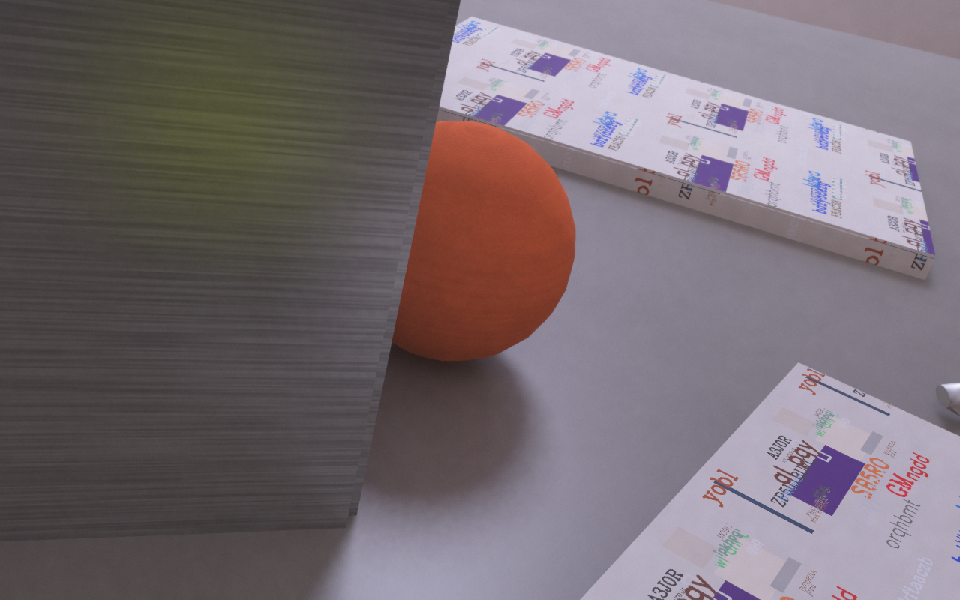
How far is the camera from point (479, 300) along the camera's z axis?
243mm

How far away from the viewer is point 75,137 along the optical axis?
16.0 centimetres

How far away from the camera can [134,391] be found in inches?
7.22

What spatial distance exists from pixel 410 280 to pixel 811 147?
0.929 ft

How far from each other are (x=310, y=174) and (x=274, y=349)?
3.2cm

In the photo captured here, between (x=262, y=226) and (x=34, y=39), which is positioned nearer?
(x=34, y=39)

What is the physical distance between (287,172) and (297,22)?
23mm

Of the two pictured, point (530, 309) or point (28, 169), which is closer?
point (28, 169)

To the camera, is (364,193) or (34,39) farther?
(364,193)

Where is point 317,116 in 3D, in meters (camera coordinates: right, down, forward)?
(-0.024, -0.028, 0.169)

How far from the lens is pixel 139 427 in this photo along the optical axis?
0.614ft

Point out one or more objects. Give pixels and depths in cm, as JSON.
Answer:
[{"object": "book", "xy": [694, 144], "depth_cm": 44.1}]

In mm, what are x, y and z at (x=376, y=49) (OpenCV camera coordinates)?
(-15, -37, 167)

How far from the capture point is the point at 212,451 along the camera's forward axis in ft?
0.636

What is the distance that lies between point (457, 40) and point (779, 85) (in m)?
0.194

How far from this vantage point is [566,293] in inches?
12.62

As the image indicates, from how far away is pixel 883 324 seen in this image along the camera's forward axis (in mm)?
349

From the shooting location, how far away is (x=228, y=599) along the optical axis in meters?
0.189
